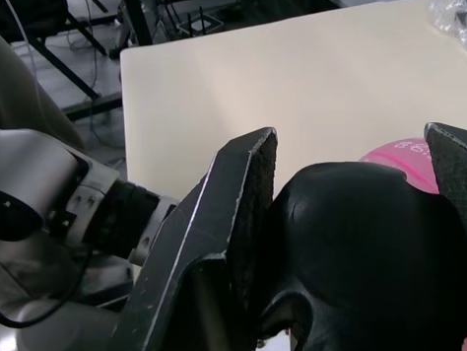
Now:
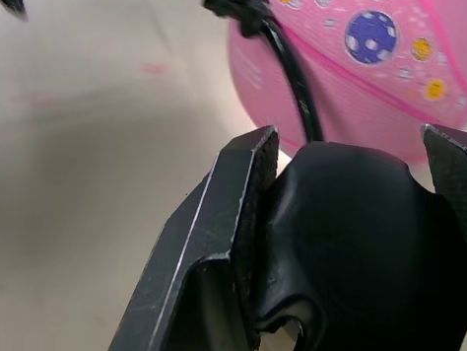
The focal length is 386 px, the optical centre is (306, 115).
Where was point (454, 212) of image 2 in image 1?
on the gripper
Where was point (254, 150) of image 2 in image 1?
on the gripper
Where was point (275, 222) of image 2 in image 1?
on the gripper
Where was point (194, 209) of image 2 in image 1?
on the gripper
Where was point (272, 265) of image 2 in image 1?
on the gripper
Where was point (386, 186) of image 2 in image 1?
on the gripper
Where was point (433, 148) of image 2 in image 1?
on the gripper
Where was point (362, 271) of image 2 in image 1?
on the gripper
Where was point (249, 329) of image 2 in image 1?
on the gripper
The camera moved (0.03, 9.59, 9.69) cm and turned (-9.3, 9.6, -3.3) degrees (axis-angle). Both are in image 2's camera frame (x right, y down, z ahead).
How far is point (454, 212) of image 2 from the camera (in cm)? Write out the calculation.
In image 1: it moves with the camera, so can't triangulate
Depth ≈ 7.9 cm
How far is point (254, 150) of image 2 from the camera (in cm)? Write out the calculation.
In image 1: it moves with the camera, so can't triangulate
Depth ≈ 7.6 cm
